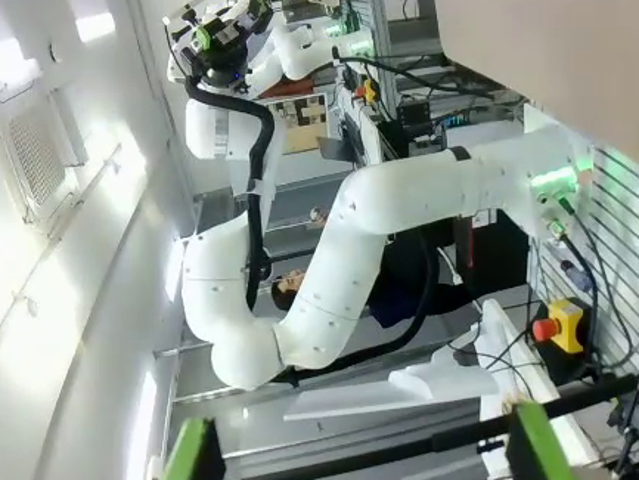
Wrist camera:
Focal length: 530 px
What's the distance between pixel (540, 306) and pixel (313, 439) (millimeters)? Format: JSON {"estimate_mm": 2385}
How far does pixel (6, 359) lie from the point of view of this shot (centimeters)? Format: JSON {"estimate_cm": 210.2}
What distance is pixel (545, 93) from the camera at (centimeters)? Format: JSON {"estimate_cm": 59.8}
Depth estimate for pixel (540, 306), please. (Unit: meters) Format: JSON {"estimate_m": 1.086}
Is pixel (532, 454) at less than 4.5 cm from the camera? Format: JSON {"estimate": false}
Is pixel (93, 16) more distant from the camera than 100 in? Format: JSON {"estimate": true}
